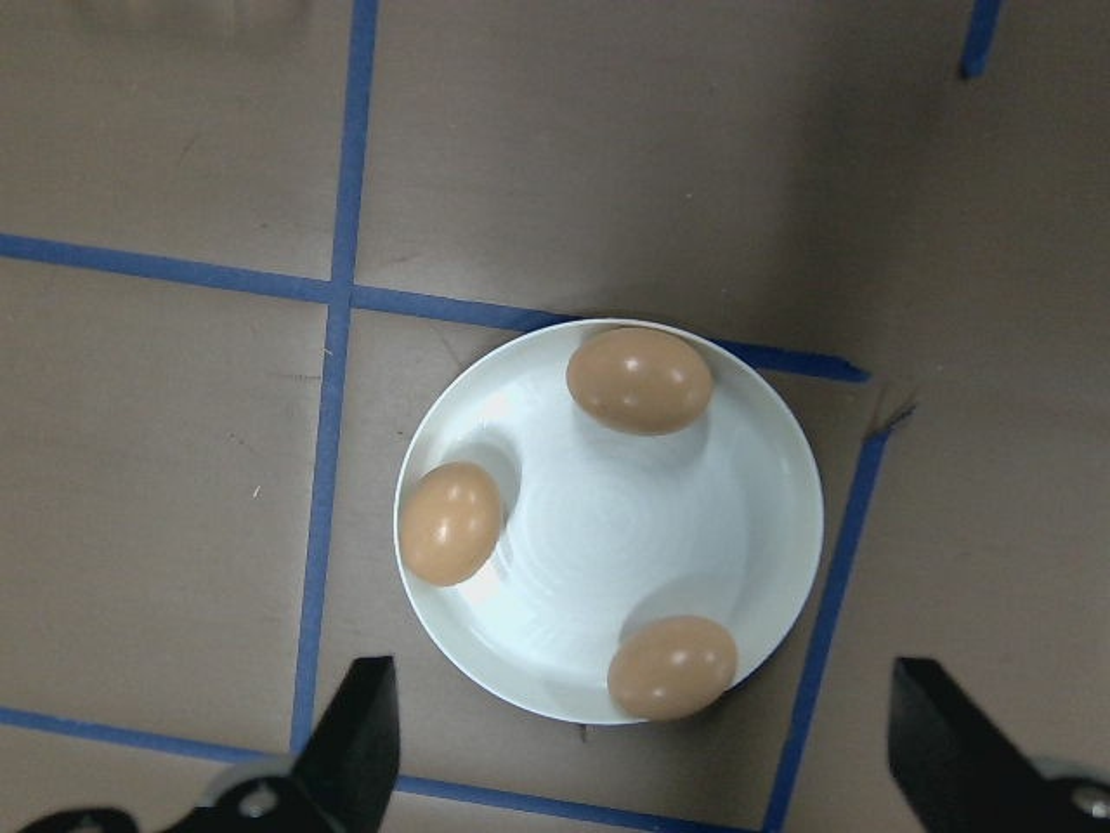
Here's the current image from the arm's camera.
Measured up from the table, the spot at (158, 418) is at 0 cm.
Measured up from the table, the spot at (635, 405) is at 4 cm.
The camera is 34 cm above the table.
